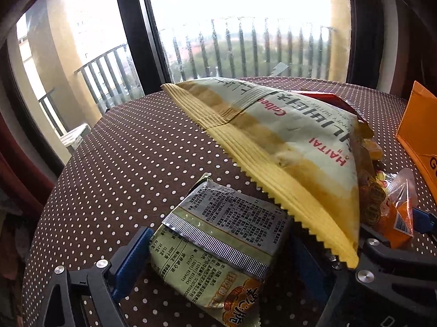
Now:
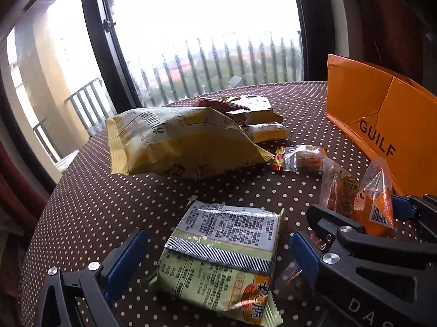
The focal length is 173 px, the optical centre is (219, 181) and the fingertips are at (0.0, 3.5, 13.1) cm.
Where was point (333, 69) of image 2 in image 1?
[417, 97]
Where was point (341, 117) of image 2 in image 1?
[413, 145]
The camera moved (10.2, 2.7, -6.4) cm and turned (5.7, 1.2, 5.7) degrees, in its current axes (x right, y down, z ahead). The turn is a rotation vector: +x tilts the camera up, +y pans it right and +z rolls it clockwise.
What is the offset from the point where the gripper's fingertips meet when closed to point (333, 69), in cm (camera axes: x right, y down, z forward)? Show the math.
Match in image 1: (417, 97)
Lens distortion: too large to triangulate
Depth ≈ 17.3 cm
Right of the camera ≈ 16.8 cm
Down from the camera ≈ -16.4 cm
Offset = (right, down, depth) - fingertips = (16.8, -16.4, 17.3) - (0.0, 3.5, 13.1) = (16.8, -19.9, 4.2) cm
Would closing now pinch that exact spot? no
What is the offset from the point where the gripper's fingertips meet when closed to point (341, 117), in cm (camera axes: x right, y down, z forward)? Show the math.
Match in image 1: (413, 145)
Lens distortion: too large to triangulate
Depth ≈ 20.6 cm
Right of the camera ≈ 18.8 cm
Down from the camera ≈ -9.9 cm
Offset = (right, down, depth) - fingertips = (18.8, -9.9, 20.6) - (0.0, 3.5, 13.1) = (18.8, -13.4, 7.5) cm
Would closing now pinch that exact spot? no
